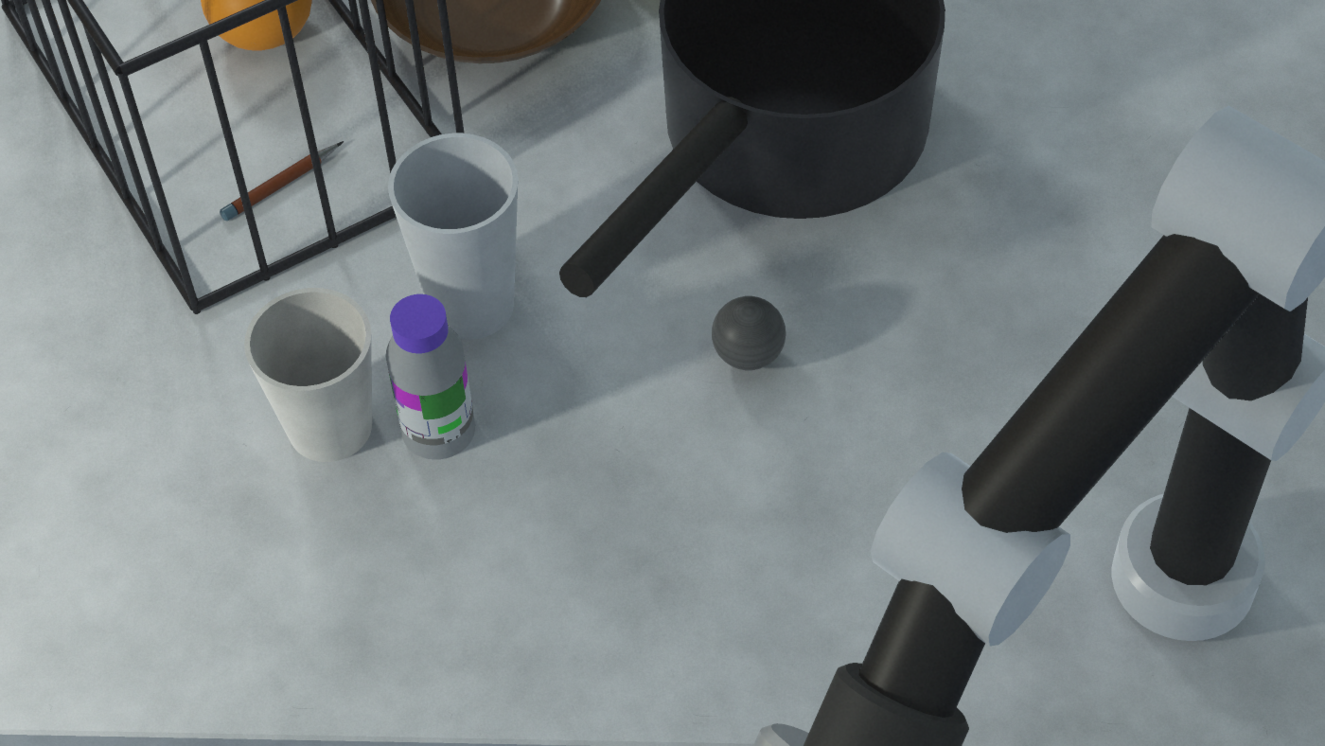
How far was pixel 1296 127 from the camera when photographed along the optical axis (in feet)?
4.71

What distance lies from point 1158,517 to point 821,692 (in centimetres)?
19.8

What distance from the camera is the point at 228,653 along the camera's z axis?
1.24 metres

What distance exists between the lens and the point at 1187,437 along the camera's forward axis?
1.13 metres

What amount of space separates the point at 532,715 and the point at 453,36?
1.596ft

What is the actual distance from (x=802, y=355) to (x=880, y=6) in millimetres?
253

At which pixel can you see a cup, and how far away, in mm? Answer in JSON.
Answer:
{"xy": [457, 199], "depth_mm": 1334}

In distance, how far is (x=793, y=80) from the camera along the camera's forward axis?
4.797 ft

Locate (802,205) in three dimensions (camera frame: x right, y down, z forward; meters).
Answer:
(0.084, -0.101, 1.393)

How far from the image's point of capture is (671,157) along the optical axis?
129.7 cm

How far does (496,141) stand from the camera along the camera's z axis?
4.738 feet

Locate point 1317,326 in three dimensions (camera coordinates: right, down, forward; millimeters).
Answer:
(383, -27, 1350)

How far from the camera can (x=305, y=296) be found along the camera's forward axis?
127.3 centimetres

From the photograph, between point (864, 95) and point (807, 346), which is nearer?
point (807, 346)

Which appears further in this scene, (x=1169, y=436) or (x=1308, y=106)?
(x=1308, y=106)

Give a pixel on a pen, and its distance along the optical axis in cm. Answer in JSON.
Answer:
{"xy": [275, 183], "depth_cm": 141.9}

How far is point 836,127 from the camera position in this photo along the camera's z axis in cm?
133.4

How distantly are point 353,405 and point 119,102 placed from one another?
32.7 cm

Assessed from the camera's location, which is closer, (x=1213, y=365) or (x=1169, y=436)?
(x=1213, y=365)
